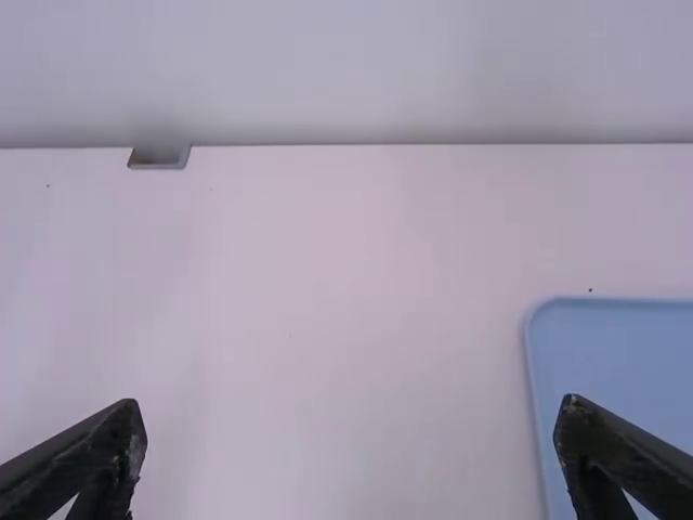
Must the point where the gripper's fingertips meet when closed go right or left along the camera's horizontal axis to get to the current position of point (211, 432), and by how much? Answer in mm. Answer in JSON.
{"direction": "left", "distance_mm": 102}

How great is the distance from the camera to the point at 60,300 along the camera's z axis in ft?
1.223

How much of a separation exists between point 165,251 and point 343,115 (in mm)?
222

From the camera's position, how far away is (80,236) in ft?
1.328

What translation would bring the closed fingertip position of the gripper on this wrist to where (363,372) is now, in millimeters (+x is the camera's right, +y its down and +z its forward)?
(11, 48, 233)

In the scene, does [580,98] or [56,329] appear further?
[580,98]

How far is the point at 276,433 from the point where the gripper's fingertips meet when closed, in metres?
0.239

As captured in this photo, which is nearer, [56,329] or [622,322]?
[622,322]

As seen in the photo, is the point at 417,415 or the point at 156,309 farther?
the point at 156,309

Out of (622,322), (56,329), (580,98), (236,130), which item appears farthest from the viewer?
(236,130)

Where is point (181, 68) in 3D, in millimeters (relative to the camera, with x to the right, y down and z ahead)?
(-158, -186, 399)

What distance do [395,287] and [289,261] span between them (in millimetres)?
97

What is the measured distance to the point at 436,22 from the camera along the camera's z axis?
0.349 m

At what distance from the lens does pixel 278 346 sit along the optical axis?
342 mm

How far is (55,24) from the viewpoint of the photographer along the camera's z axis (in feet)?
1.199

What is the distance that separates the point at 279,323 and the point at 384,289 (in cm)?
9.2

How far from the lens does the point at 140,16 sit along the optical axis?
35.5cm

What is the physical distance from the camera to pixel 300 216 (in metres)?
0.402

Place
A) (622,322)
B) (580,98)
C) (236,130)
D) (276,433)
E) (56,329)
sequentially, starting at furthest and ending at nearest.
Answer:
1. (236,130)
2. (580,98)
3. (56,329)
4. (622,322)
5. (276,433)

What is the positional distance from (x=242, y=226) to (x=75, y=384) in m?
0.188

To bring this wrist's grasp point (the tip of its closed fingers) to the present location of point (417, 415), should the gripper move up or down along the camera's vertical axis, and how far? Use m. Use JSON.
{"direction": "down", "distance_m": 0.075}

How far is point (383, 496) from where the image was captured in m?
0.287

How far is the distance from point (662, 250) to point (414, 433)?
26.7cm

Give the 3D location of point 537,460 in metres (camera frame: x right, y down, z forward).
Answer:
(0.131, 0.136, 0.292)

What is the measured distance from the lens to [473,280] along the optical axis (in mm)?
361

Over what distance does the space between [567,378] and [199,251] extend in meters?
0.324

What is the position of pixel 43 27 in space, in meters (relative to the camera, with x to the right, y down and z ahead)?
(-0.266, -0.208, 0.369)
